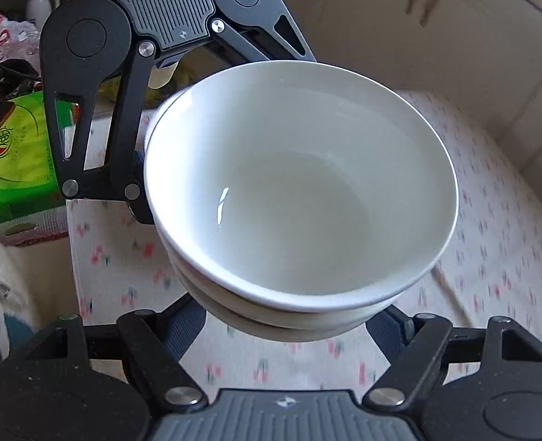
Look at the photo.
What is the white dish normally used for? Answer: holding food
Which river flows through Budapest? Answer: The Danube flows through Budapest.
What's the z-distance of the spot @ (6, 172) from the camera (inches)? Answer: 19.4
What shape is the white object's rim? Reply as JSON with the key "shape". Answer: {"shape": "round"}
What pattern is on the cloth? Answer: small reddish and bluish marks on white
